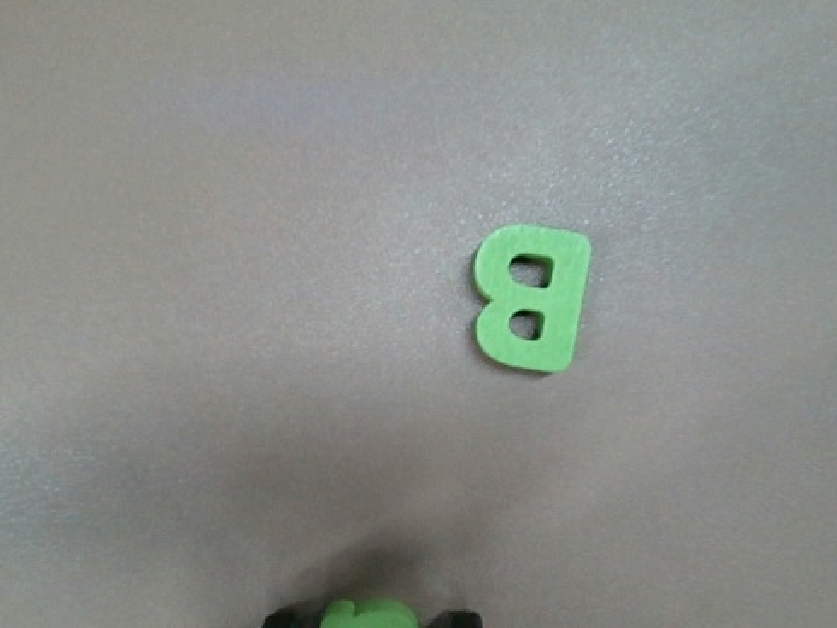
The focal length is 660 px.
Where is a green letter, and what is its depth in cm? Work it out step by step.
Pixel: (554, 302)
Edge pixels: (514, 365), (537, 227)
Span in pixels = √((537 − 514)² + (365 − 227)²) = 140 px
Physical span ≈ 3.0 cm
Distance from the camera = focal length × physical span / span in pixels = 660 × 3.0 / 140 = 14.1 cm
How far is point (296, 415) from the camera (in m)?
0.153
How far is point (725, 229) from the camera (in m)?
0.151
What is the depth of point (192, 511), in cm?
15.4
